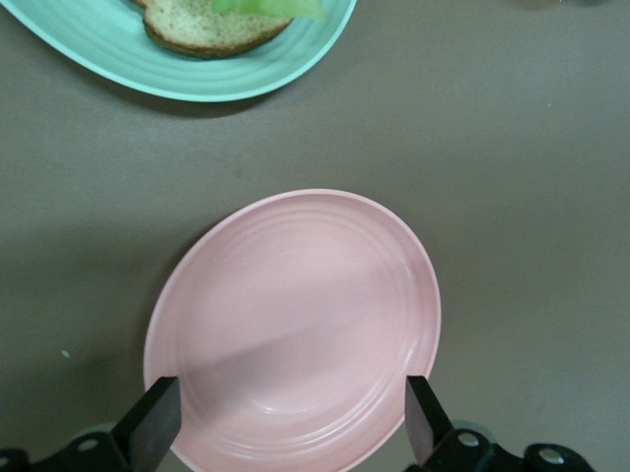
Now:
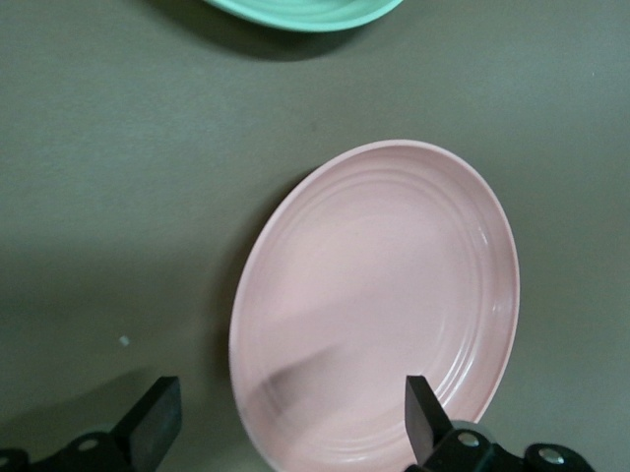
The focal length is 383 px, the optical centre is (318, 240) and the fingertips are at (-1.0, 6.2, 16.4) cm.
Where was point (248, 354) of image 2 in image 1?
[165, 361]
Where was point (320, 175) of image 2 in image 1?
[242, 215]
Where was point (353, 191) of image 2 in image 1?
[275, 229]
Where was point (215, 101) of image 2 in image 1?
[143, 156]
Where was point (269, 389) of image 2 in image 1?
[188, 389]
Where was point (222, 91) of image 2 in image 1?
[150, 147]
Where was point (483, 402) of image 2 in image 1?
[399, 417]
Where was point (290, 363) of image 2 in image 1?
[208, 368]
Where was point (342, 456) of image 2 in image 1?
[254, 454]
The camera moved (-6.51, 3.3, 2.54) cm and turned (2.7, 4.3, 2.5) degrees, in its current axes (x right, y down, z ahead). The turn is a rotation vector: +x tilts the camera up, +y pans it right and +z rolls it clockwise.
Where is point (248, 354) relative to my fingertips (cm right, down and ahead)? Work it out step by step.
In image 1: (165, 361)
Lens distortion: small
Without the rotation = (165, 361) rotated by (-2.7, -4.3, -2.5) degrees = (134, 393)
Disparity in x = 134 - 248 = -114 px
Pixels from centre = 134 - 318 = -184 px
Depth = (focal length · move right - pixels from centre · move ahead) / disparity = (383 · (-6.51) - (-184) · 2.54) / (-114) = (-2493.33 - (-467.36)) / (-114) = -2025.97 / (-114) = 17.8 cm
Right of the camera = (x - centre x) · depth / focal length = (248 - 318) · 17.8 / 383 = -3.3 cm
Down from the camera = (y - centre y) · depth / focal length = (354 - 240) · 17.8 / 383 = 5.3 cm
Offset = (right, down, depth) - fingertips = (-3.3, 5.3, 17.8) - (-1.0, 6.2, 16.4) = (-2.3, -0.9, 1.4) cm
Between the fingers? maybe
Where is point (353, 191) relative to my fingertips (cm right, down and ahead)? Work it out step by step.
In image 1: (275, 229)
Lens distortion: small
Without the rotation = (275, 229) rotated by (-2.7, -4.3, -2.5) degrees = (246, 250)
Disparity in x = 246 - 353 = -107 px
Pixels from centre = 246 - 318 = -72 px
Depth = (focal length · move right - pixels from centre · move ahead) / disparity = (383 · (-6.51) - (-72) · 2.54) / (-107) = (-2493.33 - (-182.88)) / (-107) = -2310.45 / (-107) = 21.6 cm
Right of the camera = (x - centre x) · depth / focal length = (353 - 318) · 21.6 / 383 = 2.0 cm
Down from the camera = (y - centre y) · depth / focal length = (191 - 240) · 21.6 / 383 = -2.8 cm
Offset = (right, down, depth) - fingertips = (2.0, -2.8, 21.6) - (-1.0, 6.2, 16.4) = (3.0, -9.0, 5.2) cm
Between the fingers? no
